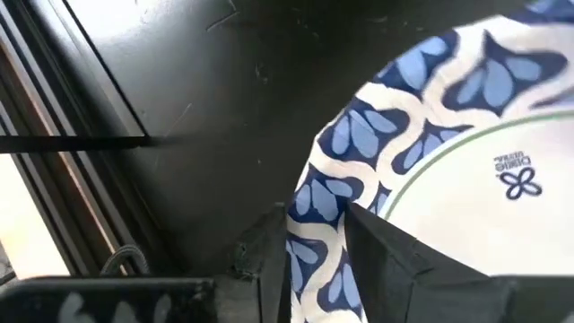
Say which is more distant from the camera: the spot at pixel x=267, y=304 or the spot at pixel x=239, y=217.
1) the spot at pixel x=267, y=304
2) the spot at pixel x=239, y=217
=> 2) the spot at pixel x=239, y=217
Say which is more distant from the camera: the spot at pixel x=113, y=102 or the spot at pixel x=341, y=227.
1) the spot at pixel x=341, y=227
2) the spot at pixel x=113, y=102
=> 2) the spot at pixel x=113, y=102
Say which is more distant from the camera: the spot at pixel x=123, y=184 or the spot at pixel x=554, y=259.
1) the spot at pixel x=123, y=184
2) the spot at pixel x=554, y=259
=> 1) the spot at pixel x=123, y=184
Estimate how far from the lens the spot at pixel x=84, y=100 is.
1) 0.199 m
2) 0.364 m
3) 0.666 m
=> 1) 0.199 m
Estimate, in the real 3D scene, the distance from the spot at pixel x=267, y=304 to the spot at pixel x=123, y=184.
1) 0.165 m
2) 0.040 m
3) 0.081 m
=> 1) 0.165 m
